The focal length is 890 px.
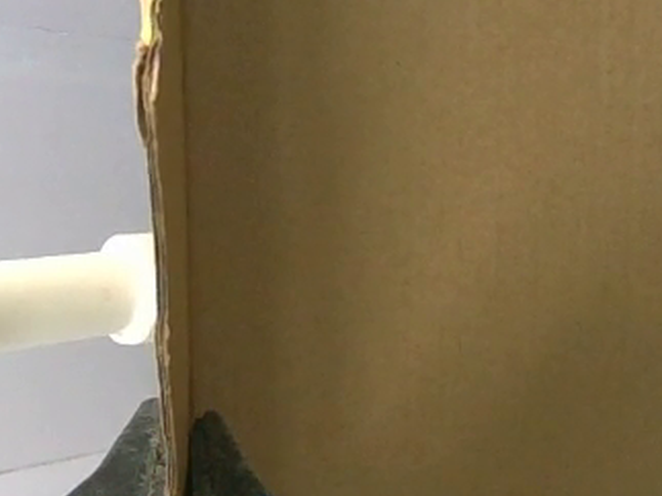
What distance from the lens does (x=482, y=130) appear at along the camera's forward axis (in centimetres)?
17.7

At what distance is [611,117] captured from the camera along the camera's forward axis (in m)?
0.182

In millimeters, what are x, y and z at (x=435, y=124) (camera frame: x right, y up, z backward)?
(19, 23, -175)

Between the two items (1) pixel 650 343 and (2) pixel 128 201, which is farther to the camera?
(2) pixel 128 201

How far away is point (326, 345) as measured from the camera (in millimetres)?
173

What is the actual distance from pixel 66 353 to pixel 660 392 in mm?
637

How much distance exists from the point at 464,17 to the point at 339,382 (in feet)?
0.238

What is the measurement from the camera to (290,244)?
170mm

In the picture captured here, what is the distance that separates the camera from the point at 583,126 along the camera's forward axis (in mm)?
181

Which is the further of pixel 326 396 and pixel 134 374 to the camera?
pixel 134 374

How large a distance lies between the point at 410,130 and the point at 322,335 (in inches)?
1.67

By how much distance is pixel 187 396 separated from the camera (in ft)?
0.484

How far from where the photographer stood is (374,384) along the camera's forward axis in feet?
0.576

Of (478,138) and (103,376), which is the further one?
(103,376)

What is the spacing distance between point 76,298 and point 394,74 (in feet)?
0.393

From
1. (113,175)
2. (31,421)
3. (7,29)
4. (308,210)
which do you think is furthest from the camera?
(31,421)

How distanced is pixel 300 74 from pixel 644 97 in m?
0.067

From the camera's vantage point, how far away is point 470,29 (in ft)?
0.574

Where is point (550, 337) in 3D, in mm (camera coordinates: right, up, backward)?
(43, -18, -184)

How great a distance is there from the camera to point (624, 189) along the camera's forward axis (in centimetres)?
18.4

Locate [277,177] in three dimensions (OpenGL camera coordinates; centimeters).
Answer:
(-1.1, 1.3, -16.9)

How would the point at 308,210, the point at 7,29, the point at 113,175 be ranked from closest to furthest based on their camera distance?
1. the point at 308,210
2. the point at 7,29
3. the point at 113,175
